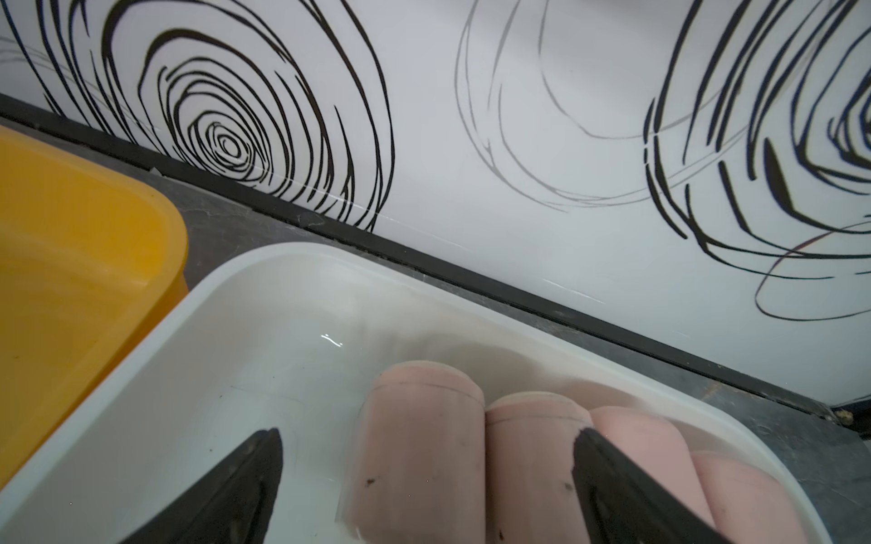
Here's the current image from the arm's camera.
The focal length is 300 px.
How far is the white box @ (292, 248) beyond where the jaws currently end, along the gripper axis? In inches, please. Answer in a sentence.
Along the tool axis, the white box @ (292, 248) sits beyond the tool tip by 3.6 inches.
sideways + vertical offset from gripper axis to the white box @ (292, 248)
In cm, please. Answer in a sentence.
To line the gripper up with the white box @ (292, 248) in its own frame, it should move 7.5 centimetres to the left and 2.3 centimetres up.
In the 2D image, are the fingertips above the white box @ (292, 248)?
No.
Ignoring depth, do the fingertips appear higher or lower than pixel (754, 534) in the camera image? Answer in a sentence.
The fingertips are higher in the camera image.
